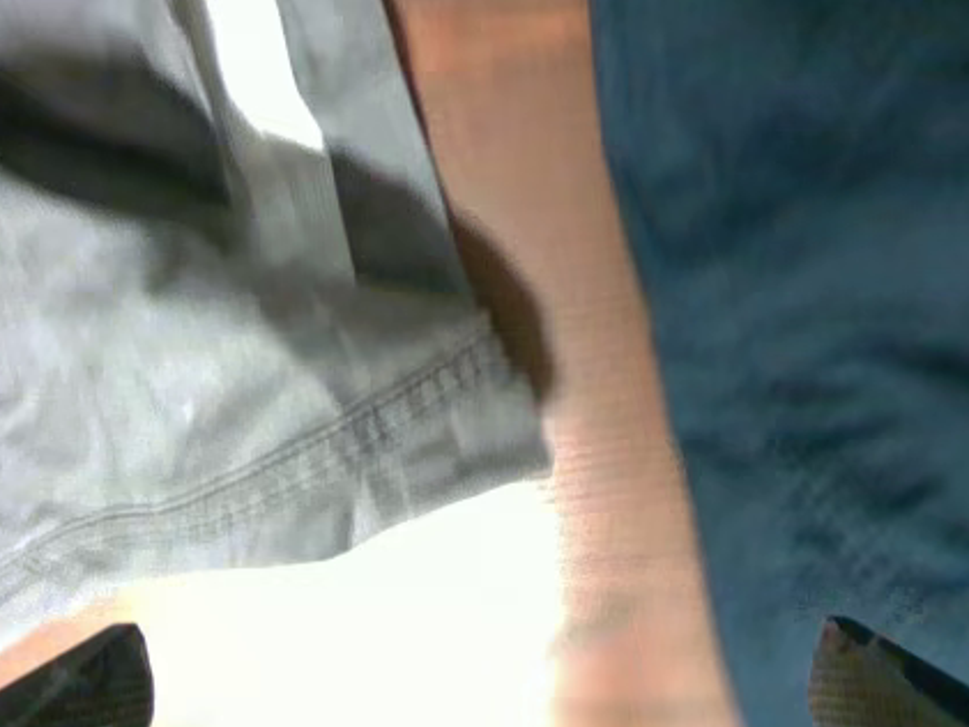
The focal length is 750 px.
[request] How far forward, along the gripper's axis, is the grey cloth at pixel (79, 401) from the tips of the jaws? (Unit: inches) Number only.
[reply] 5.4
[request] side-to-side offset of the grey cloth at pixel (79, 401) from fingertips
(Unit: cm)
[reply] 12.3 left
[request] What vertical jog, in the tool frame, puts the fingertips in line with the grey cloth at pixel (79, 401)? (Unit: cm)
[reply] 2.2 down
